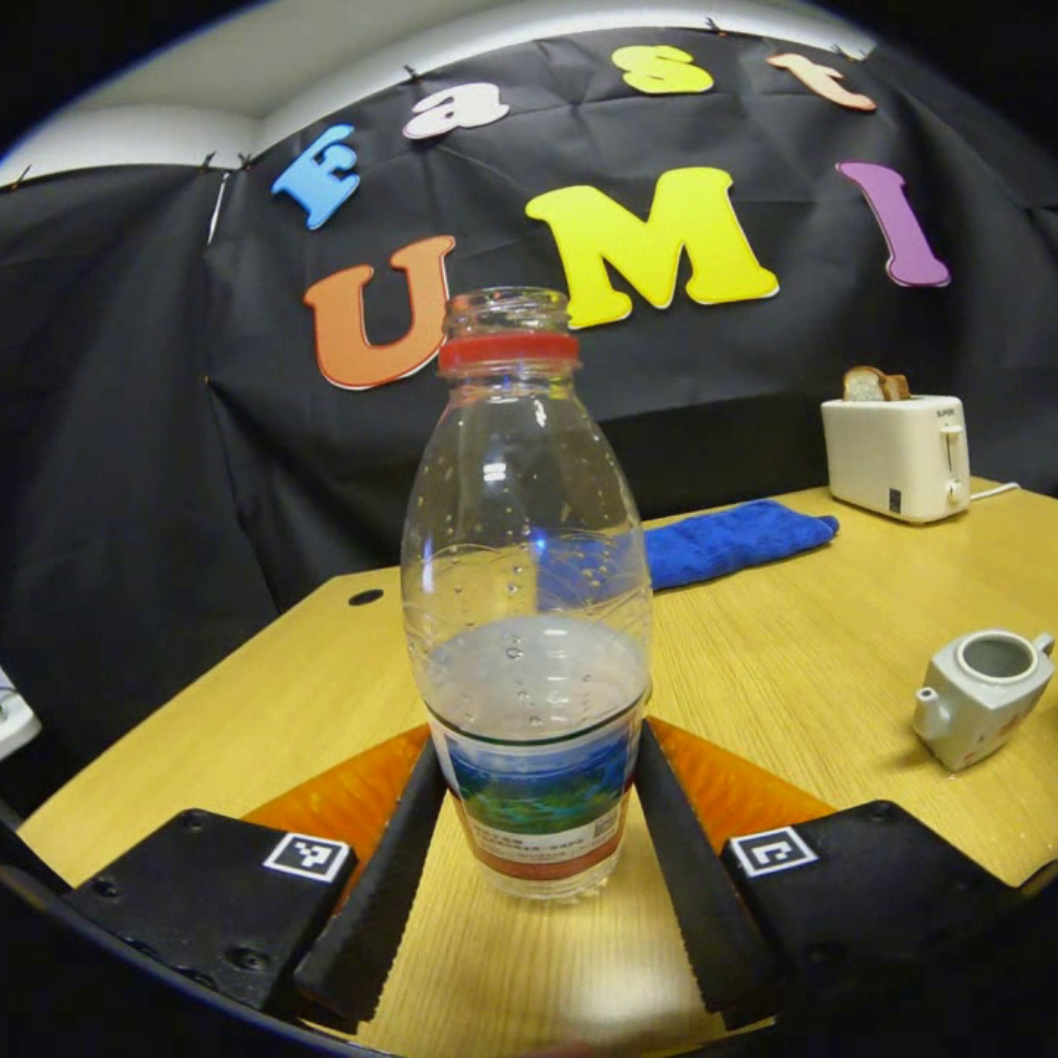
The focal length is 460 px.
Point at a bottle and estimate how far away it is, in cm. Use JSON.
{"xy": [525, 585], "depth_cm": 9.2}
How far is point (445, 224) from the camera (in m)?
0.607
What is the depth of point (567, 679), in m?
0.095
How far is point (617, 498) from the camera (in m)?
0.101
